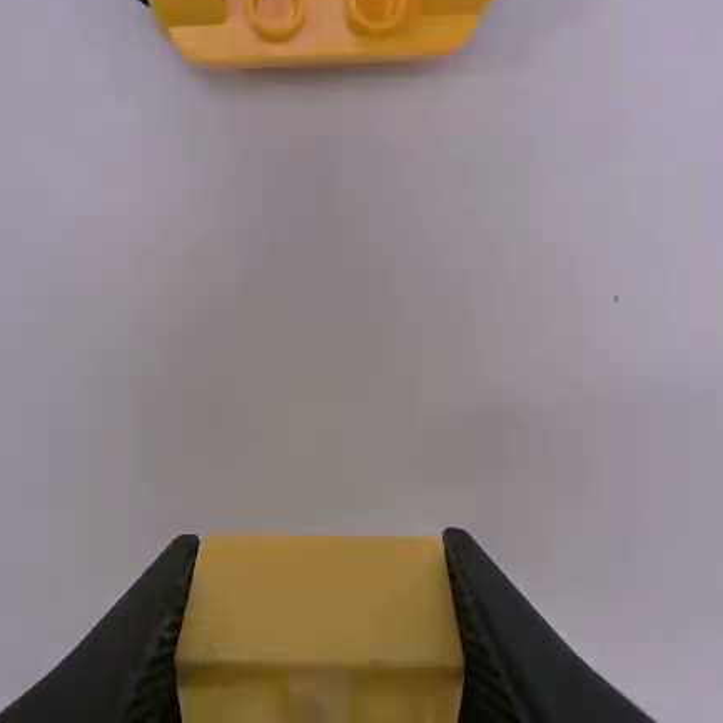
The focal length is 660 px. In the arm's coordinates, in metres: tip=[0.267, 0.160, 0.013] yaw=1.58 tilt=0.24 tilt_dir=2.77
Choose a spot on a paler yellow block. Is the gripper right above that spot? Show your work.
Paler yellow block: pixel (306, 630)
Spot straight below the gripper: (322, 570)
Offset right in the picture ≈ -0.003 m
Offset up in the picture ≈ 0.007 m, ignoring height (the point only appears below the landing spot because of the viewpoint)
Picture right, in the arm's axes = (cos(yaw), sin(yaw)) = (cos(1.58), sin(1.58)) = (-0.009, 1.000)
Picture up, in the arm's axes = (-sin(yaw), cos(yaw)) = (-1.000, -0.009)
Move = offset right * picture right + offset up * picture up = -0.003 * (-0.009, 1.000) + 0.007 * (-1.000, -0.009) = (-0.007, -0.003) m
New position = tip + move = (0.267, 0.160) + (-0.007, -0.003) = (0.260, 0.157) m
Distance to move = sqrt((-0.007)^2 + (-0.003)^2) = 0.008 m
Lined up (within 0.02 m)? 0.008 < 0.02, so yes
